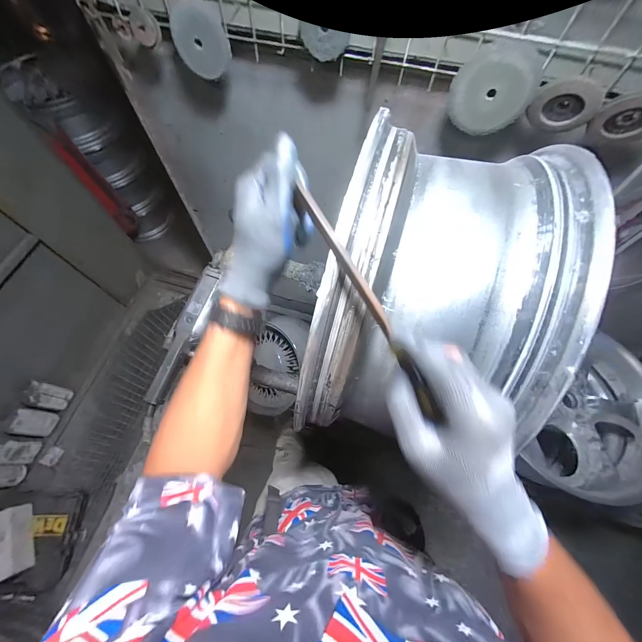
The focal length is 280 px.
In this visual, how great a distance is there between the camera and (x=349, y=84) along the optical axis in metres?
0.54

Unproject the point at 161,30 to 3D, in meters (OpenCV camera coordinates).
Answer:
(-0.291, -0.531, 0.508)

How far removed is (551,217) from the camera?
27.2 centimetres

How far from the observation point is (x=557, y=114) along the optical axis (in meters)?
0.46

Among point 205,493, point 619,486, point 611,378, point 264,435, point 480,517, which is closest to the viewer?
point 480,517

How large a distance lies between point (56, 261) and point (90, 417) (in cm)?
69.4

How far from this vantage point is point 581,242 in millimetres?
256

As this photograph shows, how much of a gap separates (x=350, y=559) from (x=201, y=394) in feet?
0.73

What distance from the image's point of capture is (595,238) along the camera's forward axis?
24.7 centimetres

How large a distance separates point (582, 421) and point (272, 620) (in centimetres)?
86.0

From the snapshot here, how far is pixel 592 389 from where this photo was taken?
855 mm

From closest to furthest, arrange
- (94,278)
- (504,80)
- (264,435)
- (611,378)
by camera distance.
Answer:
(504,80)
(611,378)
(264,435)
(94,278)

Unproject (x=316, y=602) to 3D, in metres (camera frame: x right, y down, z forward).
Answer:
(-0.003, 0.210, 0.207)

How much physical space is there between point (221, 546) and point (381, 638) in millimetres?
142

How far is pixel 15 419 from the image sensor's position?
1.02 metres

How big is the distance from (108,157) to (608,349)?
1.97 meters

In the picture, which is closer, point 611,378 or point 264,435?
point 611,378

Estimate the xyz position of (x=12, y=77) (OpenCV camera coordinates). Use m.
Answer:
(-1.112, -0.880, 1.005)

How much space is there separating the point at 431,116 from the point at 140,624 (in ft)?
2.55

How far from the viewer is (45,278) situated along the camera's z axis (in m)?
1.04

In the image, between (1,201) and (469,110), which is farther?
(1,201)

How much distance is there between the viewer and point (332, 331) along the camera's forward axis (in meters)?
0.29

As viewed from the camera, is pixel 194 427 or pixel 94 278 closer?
pixel 194 427
